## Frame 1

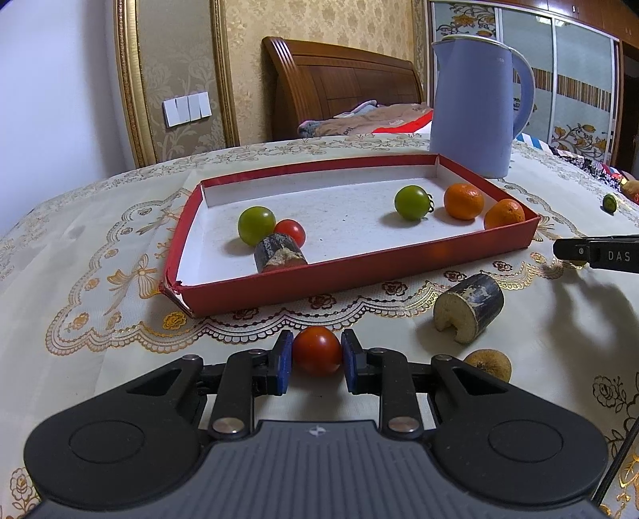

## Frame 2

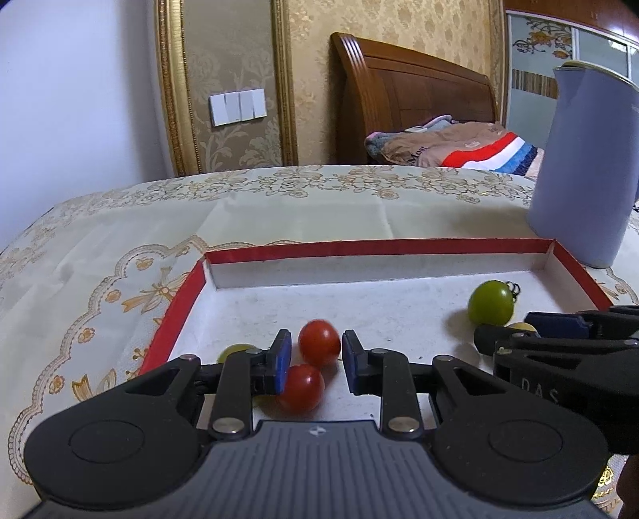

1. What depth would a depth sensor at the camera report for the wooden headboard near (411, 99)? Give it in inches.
Approximately 46.1 in.
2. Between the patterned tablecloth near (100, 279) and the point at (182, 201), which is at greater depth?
The point at (182, 201).
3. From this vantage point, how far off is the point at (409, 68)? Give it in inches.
Approximately 44.2 in.
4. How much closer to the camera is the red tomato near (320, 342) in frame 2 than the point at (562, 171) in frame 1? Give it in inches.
12.9 in.
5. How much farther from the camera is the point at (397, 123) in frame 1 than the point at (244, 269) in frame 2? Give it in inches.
41.1 in.
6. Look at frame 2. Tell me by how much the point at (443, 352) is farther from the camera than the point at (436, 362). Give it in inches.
Approximately 3.4 in.
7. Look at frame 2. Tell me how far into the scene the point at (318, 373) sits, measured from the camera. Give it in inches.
Approximately 5.5 in.
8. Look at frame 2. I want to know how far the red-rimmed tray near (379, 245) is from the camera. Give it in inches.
Approximately 8.8 in.
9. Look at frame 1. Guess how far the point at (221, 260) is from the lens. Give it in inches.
Approximately 9.8 in.
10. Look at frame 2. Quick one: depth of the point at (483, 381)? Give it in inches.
Approximately 3.0 in.
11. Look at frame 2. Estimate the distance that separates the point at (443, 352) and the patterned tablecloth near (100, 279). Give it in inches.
Approximately 12.8 in.
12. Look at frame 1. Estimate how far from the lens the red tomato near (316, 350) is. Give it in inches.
Approximately 5.3 in.
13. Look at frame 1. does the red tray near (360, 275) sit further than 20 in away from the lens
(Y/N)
N.
